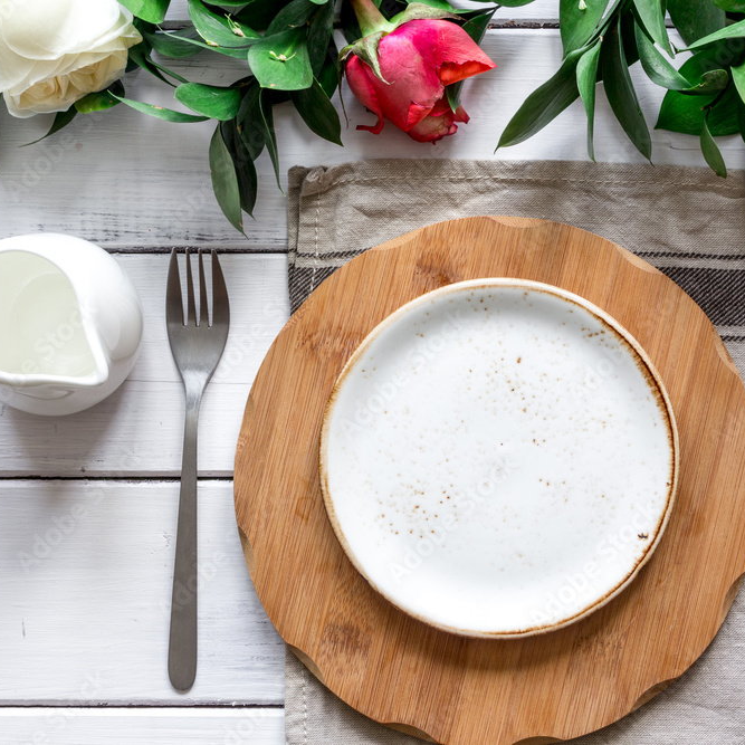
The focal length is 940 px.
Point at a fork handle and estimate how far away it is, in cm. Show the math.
Location: (187, 561)
Opposite edges: (182, 690), (187, 387)
Apparent span = √((187 − 182)² + (690 − 387)²) = 303 px
True span ≈ 13.8 cm
Distance = focal length × true span ÷ apparent span = 940 × 13.8 ÷ 303 = 42.8 cm
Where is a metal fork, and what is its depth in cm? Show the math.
Location: (196, 376)
Opposite edges: (182, 688), (199, 252)
Apparent span = √((199 − 182)² + (688 − 252)²) = 436 px
True span ≈ 20.1 cm
Distance = focal length × true span ÷ apparent span = 940 × 20.1 ÷ 436 = 43.3 cm
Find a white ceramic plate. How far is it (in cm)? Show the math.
Location: (498, 457)
Opposite edges: (485, 634), (512, 279)
Apparent span = √((512 − 485)² + (634 − 279)²) = 356 px
True span ≈ 15.9 cm
Distance = focal length × true span ÷ apparent span = 940 × 15.9 ÷ 356 = 42.0 cm
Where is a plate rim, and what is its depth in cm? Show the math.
Location: (646, 374)
Opposite edges: (334, 388), (672, 492)
Apparent span = √((672 − 334)² + (492 − 388)²) = 354 px
True span ≈ 15.3 cm
Distance = focal length × true span ÷ apparent span = 940 × 15.3 ÷ 354 = 40.6 cm
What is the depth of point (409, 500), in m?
0.42
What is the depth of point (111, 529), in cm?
43.8
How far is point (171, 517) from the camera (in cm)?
43.8
